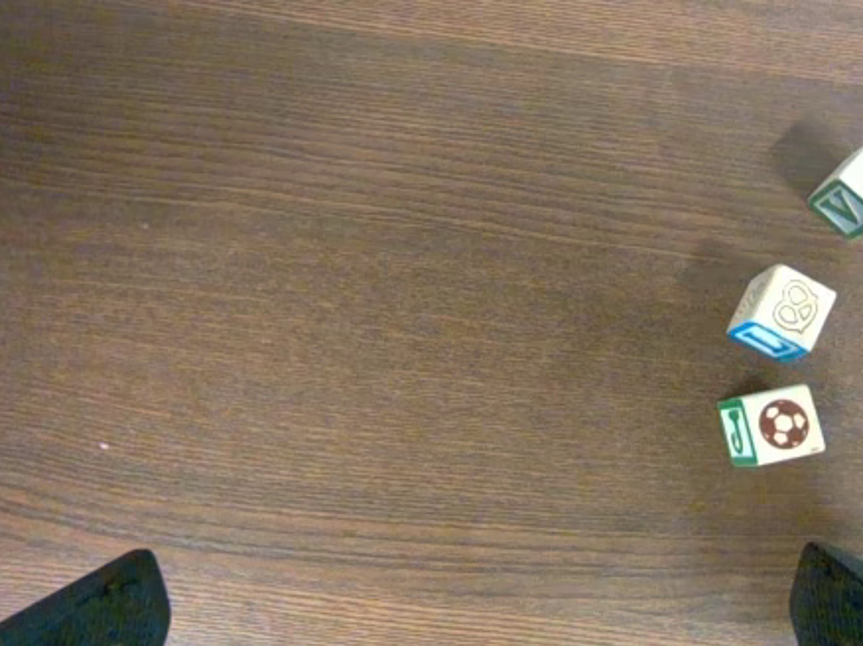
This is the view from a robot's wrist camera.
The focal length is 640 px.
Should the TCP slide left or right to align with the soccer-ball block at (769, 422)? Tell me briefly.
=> Right for the soccer-ball block at (769, 422).
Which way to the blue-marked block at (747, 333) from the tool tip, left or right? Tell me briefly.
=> Hmm, right.
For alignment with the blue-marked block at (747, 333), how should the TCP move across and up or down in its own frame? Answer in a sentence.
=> In the tool frame, pointing the fingers straight at the blue-marked block at (747, 333) calls for a shift of 123 mm right and 49 mm down.
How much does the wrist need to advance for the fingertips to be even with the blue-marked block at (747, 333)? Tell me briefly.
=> Roughly 202 mm.
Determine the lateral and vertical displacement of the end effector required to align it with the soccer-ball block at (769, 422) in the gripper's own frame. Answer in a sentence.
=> It's 123 mm right and 74 mm down in the gripper's frame.
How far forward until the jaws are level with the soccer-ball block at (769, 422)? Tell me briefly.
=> Roughly 163 mm ahead of the tips.
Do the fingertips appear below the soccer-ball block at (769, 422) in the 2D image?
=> Yes.
